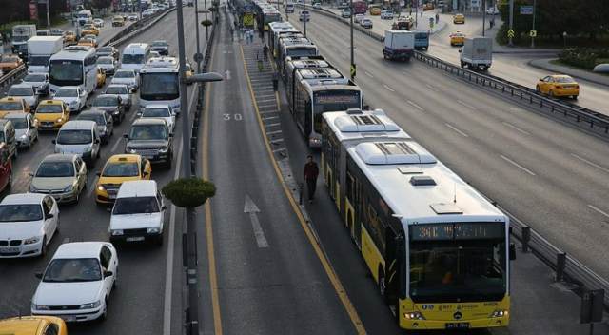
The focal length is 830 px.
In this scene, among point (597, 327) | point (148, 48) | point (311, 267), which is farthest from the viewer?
point (148, 48)

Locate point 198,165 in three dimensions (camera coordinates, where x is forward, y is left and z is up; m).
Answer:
(36.25, 4.63, 0.10)

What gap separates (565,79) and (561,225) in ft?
104

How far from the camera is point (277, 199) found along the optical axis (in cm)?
3048

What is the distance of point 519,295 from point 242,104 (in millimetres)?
34866

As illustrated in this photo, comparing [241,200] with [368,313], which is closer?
[368,313]

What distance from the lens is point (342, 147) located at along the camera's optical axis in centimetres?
2639

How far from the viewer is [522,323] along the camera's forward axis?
18.6 m

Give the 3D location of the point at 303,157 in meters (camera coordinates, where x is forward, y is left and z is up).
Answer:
(37.56, 0.06, 0.45)

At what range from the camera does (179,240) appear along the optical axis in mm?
25656

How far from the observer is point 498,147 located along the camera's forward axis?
39031 millimetres

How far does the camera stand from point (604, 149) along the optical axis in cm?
3859

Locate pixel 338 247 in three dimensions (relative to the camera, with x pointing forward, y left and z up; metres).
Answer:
(24.55, -1.00, -2.38)

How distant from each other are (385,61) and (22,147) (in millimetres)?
45700

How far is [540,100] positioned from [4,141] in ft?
104

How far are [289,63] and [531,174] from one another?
21341mm

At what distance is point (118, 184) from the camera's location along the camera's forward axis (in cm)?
2938

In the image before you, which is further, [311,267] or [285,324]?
[311,267]

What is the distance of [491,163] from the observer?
35.7 m

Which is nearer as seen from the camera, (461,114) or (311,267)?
(311,267)

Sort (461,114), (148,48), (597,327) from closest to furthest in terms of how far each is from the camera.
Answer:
(597,327) < (461,114) < (148,48)

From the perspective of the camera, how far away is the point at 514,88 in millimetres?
55312

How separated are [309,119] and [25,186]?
42.0 ft
